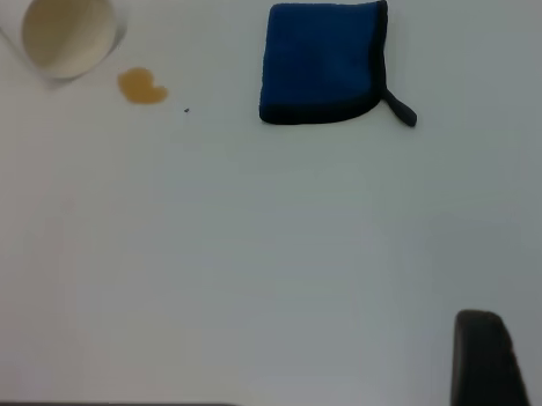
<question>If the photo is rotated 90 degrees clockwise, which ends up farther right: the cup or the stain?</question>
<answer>The cup.</answer>
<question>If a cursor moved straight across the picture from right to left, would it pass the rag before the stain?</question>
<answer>Yes.</answer>
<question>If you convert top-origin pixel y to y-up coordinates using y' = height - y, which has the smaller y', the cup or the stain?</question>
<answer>The stain.</answer>
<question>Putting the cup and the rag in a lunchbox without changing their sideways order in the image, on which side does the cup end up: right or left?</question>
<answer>Left.</answer>
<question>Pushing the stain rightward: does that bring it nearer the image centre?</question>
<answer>Yes.</answer>
